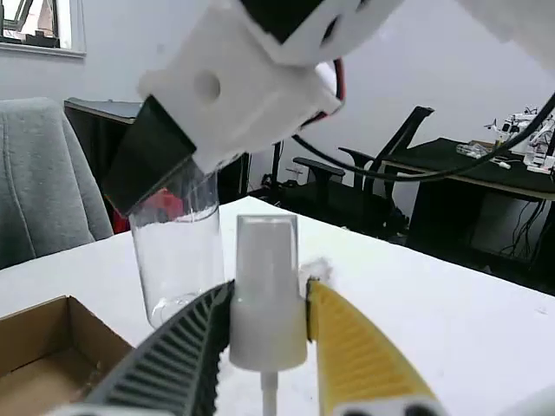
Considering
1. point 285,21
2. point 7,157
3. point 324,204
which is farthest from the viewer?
point 324,204

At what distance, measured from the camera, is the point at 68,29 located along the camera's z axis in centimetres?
164.5

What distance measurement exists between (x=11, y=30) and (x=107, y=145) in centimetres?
54.8

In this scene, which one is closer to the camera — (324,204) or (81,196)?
(81,196)

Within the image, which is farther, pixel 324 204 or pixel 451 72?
pixel 451 72

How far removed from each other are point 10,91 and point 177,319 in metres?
1.825

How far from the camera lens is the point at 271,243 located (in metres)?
0.113

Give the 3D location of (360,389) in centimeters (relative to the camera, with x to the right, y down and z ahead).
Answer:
(1.7, 3.8, 8.2)

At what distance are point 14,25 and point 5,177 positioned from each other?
1.447 metres

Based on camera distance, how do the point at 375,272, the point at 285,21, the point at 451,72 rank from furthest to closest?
the point at 451,72 > the point at 375,272 > the point at 285,21

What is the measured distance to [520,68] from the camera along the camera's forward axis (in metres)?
1.509

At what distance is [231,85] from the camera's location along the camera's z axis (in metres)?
0.105

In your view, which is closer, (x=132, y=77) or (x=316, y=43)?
(x=316, y=43)

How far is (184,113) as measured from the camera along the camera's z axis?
11.2 cm

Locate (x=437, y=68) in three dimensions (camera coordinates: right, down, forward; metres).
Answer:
(0.698, -0.618, 1.733)

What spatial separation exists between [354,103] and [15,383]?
77.18 inches

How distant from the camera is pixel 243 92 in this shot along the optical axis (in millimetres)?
105

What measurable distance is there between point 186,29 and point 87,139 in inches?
31.75

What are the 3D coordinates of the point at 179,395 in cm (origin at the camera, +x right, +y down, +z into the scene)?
(-2.0, 3.7, 7.8)

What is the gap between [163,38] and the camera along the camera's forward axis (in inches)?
77.83

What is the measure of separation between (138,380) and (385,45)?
6.686 ft

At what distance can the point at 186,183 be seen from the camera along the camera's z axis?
135 millimetres

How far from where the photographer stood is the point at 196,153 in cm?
11.8
